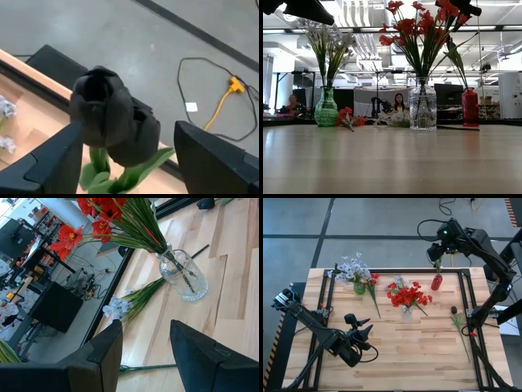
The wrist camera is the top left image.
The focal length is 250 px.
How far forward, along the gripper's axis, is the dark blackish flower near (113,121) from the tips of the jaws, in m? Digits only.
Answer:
0.015
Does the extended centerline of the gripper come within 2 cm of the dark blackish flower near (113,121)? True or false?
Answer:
true
